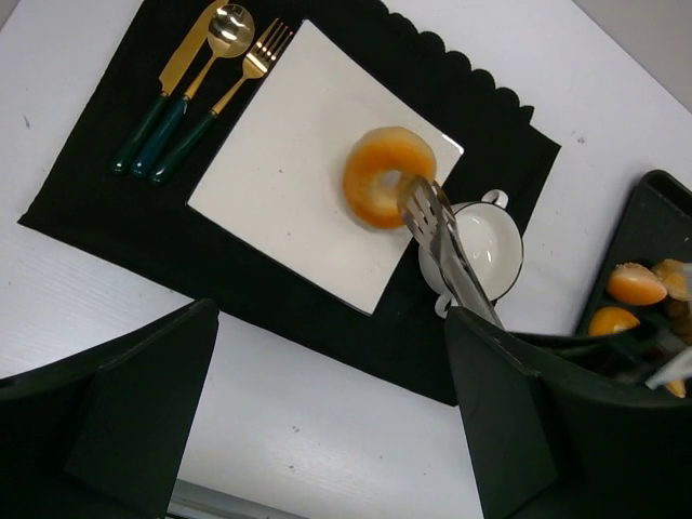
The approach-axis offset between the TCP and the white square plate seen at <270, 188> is 0.23 m.
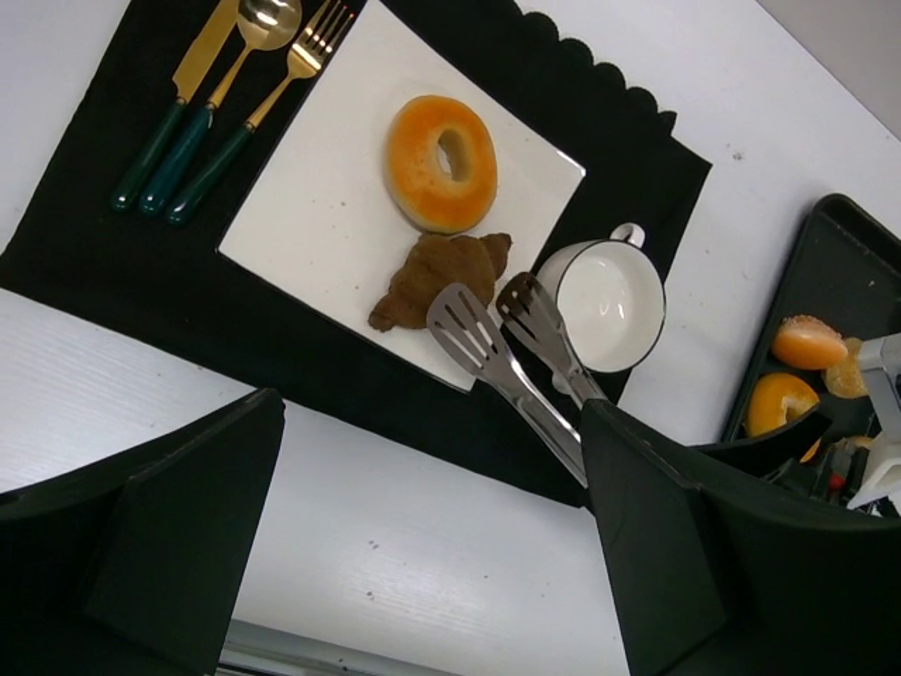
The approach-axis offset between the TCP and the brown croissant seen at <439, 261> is 0.21 m.
